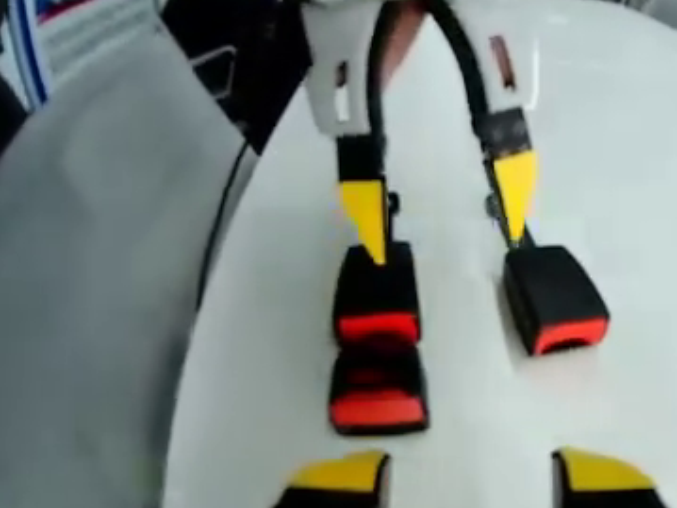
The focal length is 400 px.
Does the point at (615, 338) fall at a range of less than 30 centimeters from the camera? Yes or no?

Yes.

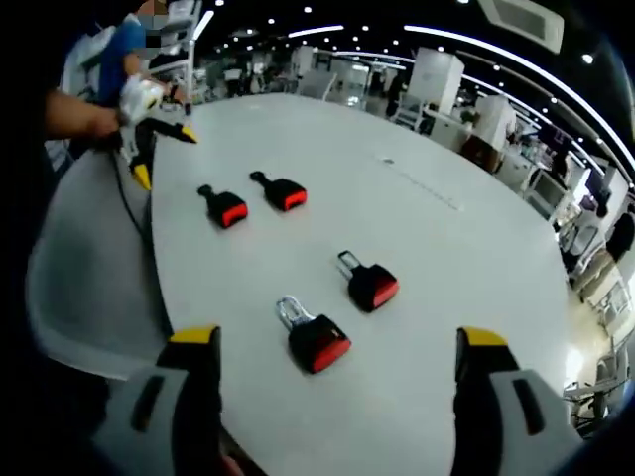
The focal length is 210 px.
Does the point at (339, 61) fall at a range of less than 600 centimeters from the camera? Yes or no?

Yes.

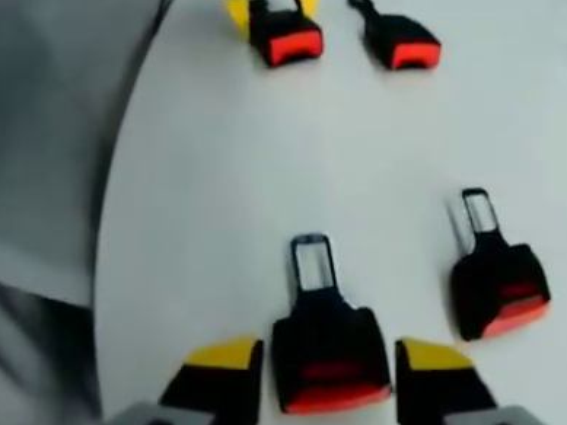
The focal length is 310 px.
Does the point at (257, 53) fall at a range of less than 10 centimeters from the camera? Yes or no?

No.

